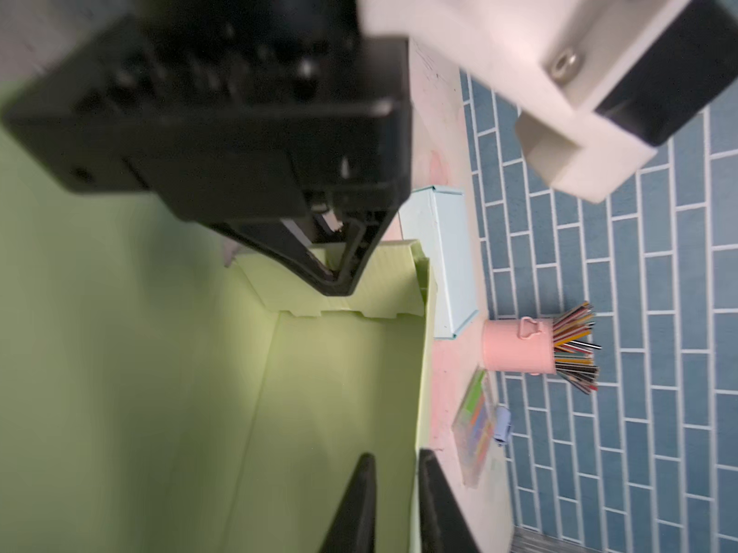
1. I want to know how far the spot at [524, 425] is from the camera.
643 mm
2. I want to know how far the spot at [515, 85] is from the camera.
68 mm
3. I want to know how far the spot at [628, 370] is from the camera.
521 mm
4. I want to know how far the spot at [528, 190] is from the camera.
572 mm
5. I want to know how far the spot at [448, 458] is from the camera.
393 mm
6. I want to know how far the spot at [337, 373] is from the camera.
160 mm
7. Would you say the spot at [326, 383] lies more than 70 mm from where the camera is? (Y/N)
Y
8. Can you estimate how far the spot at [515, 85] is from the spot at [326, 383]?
139 mm
